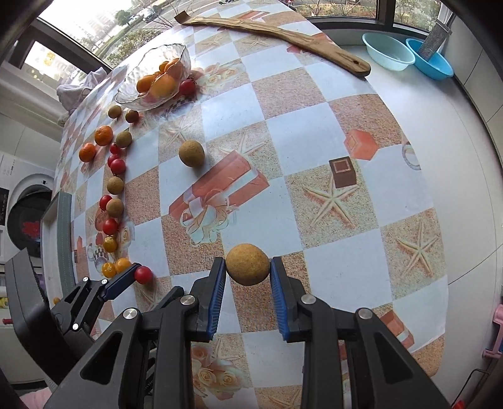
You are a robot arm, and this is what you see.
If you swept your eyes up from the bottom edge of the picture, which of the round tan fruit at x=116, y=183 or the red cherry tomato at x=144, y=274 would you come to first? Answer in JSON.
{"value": "the red cherry tomato"}
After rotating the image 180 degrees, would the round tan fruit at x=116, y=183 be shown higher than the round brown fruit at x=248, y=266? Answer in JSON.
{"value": "no"}
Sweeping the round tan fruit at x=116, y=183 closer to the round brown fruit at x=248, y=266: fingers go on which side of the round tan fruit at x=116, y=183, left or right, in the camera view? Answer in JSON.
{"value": "left"}
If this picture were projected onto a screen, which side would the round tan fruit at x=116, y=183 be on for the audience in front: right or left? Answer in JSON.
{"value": "left"}
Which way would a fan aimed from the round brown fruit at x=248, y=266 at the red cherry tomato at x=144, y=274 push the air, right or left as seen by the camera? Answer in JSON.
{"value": "left"}
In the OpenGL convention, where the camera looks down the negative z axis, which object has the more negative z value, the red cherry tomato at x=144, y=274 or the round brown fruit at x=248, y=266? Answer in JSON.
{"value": "the red cherry tomato"}
